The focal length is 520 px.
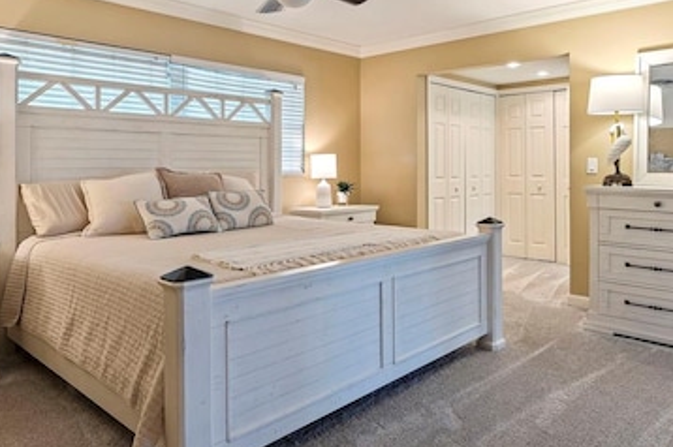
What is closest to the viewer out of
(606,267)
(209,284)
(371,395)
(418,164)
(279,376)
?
(209,284)

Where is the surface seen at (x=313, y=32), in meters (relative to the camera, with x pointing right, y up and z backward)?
(-0.21, 1.84, -4.89)

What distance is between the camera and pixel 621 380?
2.79m

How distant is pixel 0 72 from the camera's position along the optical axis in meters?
3.25

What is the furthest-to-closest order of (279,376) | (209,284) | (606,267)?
1. (606,267)
2. (279,376)
3. (209,284)

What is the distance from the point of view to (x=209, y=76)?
439cm

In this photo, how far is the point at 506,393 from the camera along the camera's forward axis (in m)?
2.68

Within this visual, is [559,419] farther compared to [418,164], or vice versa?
[418,164]

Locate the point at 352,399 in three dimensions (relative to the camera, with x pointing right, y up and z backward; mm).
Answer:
(90, -779, -2475)

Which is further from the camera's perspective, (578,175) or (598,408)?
(578,175)

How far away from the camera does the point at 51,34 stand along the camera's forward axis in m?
3.57

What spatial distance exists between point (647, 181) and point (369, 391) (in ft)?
8.54

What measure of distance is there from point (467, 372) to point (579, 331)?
3.68 feet

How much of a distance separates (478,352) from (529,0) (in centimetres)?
264

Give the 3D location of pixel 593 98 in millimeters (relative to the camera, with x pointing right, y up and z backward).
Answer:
(1888, 916, -3569)

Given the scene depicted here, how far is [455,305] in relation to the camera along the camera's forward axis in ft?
10.0

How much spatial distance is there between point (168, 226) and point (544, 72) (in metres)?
4.36

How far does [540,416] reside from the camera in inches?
96.1

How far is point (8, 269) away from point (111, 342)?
1.49 metres

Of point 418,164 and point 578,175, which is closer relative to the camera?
point 578,175

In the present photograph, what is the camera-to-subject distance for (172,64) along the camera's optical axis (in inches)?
164

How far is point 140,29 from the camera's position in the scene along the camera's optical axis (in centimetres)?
396

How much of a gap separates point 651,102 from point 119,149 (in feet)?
12.6
